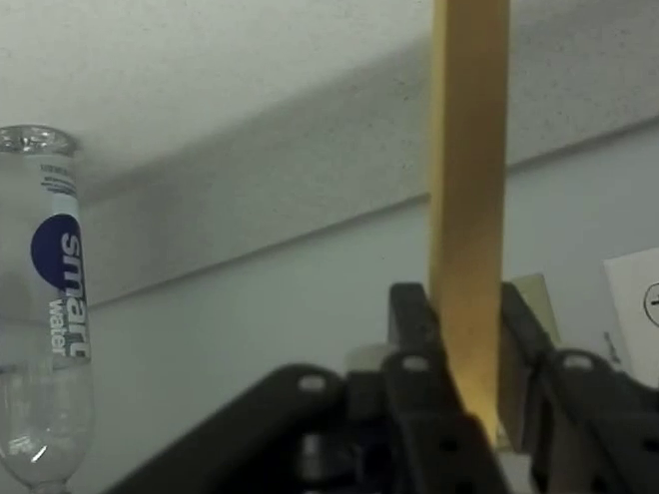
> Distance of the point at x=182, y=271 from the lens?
27.2 inches
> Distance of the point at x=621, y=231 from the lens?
19.5 inches
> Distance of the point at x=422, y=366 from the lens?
5.0 inches
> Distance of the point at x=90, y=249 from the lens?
29.7 inches
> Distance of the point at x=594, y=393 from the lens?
4.6 inches
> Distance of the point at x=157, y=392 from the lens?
27.5 inches
